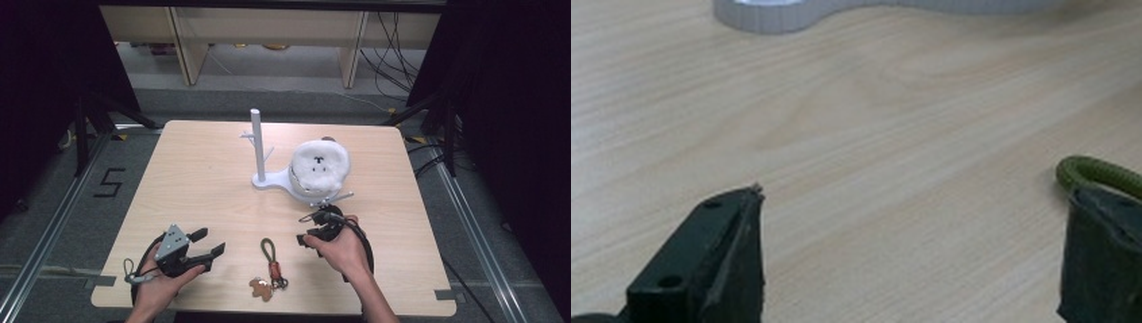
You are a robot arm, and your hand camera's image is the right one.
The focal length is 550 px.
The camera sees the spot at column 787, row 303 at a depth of 157 millimetres.
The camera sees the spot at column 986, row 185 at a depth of 203 millimetres.
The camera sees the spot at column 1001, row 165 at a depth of 213 millimetres.
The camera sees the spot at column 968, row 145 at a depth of 221 millimetres.
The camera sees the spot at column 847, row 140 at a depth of 218 millimetres.
